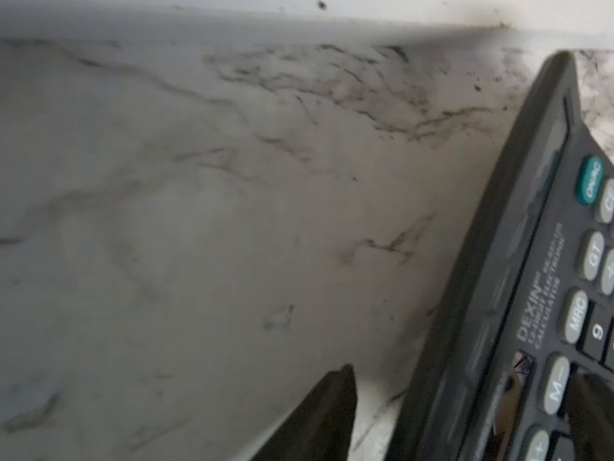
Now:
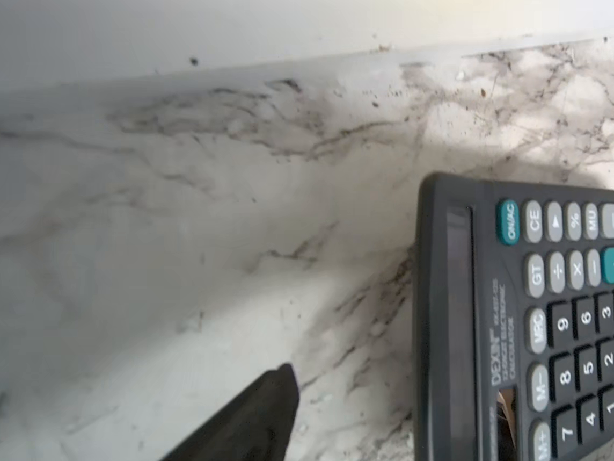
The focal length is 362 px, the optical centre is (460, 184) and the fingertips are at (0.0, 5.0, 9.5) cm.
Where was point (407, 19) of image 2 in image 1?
out of view
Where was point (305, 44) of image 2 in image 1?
[431, 7]
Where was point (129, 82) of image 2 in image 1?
[247, 17]
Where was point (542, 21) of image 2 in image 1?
out of view
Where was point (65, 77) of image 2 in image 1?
[181, 0]
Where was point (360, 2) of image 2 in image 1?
out of view
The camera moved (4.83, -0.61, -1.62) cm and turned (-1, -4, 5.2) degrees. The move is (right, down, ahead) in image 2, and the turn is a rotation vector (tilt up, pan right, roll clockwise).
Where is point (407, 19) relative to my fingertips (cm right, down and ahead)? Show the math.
In image 1: out of view, so can't triangulate
Depth: about 14.6 cm
Right of the camera: about -2.2 cm
Down from the camera: about -6.3 cm
From the fingertips = (right, down, depth) - fingertips = (-2.2, -6.3, 14.6) - (0.0, 5.0, 9.5) = (-2.2, -11.3, 5.1) cm
Between the fingers? no
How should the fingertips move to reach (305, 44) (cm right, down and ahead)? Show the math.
In image 1: (431, 7)
Lens distortion: small
With the camera's turn undone = (431, 7) rotated by (1, 4, -5.2) degrees = (440, 2)
Parallax in x = 440 - 305 = 135 px
Pixels from centre = 440 - 460 = -20 px
Depth = (focal length * move right - pixels from centre * move ahead) / parallax = (362 * 4.83 - (-20) * (-1.62)) / 135 = (1748.46 - 32.4) / 135 = 1716.06 / 135 = 12.7 cm
Right of the camera: about -5.4 cm
Down from the camera: about -4.6 cm
From the fingertips = (right, down, depth) - fingertips = (-5.4, -4.6, 12.7) - (0.0, 5.0, 9.5) = (-5.4, -9.6, 3.2) cm
Between the fingers? no
